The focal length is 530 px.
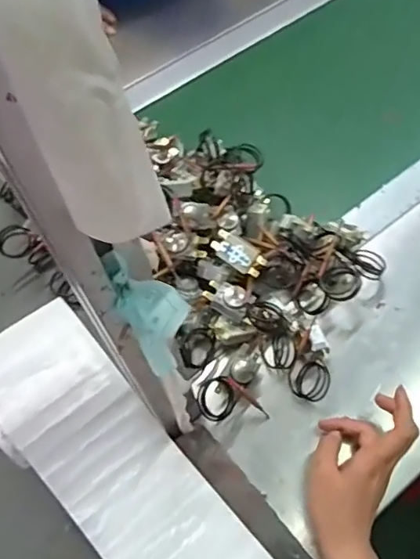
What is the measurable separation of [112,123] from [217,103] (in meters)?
0.651

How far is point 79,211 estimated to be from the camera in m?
0.235

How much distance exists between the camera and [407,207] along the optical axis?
2.110 feet

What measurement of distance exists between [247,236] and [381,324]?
17.6 cm

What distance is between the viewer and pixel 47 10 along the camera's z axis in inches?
6.13

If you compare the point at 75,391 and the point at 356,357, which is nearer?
the point at 75,391

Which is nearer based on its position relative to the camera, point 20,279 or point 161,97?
point 20,279

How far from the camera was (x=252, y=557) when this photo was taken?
1.394ft

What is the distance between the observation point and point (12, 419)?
18.64 inches

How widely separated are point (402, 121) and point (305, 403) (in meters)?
0.487

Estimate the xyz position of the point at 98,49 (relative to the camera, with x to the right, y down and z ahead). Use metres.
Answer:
(-0.035, -0.072, 0.172)

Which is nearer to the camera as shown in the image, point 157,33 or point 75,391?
point 75,391

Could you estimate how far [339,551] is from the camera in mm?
414

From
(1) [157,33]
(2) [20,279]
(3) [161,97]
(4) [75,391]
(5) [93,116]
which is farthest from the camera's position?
(1) [157,33]

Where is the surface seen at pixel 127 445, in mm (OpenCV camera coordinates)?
(-75, 153, 488)

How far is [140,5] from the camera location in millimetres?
933

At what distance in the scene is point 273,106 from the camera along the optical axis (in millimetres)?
825

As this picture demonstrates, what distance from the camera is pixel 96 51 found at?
0.564ft

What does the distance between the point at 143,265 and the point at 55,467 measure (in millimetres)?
261

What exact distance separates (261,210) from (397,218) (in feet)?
0.573

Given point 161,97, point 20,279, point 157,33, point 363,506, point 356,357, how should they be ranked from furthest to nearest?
1. point 157,33
2. point 161,97
3. point 20,279
4. point 356,357
5. point 363,506

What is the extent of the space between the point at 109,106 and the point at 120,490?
0.384 metres

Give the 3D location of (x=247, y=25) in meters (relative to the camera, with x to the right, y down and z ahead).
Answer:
(0.060, -0.400, 0.855)
